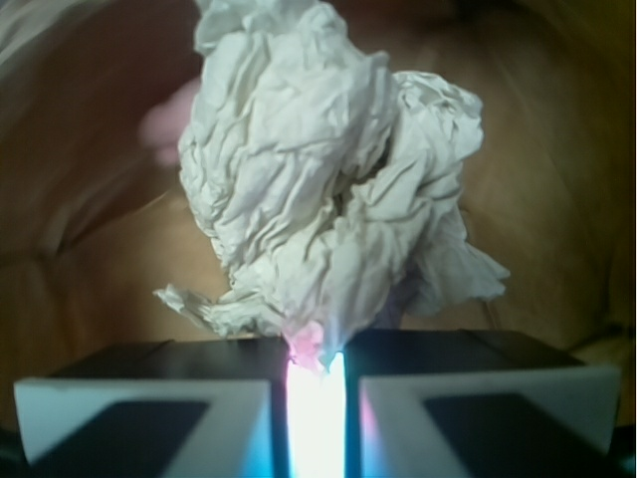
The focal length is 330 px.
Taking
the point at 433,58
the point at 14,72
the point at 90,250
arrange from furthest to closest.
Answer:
the point at 90,250 > the point at 433,58 > the point at 14,72

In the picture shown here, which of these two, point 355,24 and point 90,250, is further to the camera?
point 90,250

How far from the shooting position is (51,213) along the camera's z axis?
0.489ft

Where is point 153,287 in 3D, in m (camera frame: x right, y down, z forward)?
(-0.078, 0.023, 0.170)

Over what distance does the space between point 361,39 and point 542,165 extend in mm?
98

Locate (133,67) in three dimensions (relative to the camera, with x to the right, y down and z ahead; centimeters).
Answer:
(-6.2, -6.4, 11.5)

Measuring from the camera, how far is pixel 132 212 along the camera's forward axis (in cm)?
16.7

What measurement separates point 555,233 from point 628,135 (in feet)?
0.164

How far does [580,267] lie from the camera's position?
13.6cm

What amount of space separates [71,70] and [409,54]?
0.430ft

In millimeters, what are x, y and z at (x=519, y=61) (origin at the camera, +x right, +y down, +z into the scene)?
(93, -79, 132)

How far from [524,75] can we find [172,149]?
0.158 m

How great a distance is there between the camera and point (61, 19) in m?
0.075

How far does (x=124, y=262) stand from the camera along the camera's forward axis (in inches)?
6.74

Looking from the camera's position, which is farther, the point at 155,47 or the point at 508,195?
the point at 508,195

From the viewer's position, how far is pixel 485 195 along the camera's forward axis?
14.2 cm

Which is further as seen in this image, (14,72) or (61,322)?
(61,322)

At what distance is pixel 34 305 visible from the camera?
5.69 inches

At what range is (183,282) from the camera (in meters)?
0.166

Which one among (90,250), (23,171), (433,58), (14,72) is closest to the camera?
(14,72)

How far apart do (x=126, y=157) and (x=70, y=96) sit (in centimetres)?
5.1

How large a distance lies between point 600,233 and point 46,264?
10.32 inches

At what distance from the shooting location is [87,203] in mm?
162
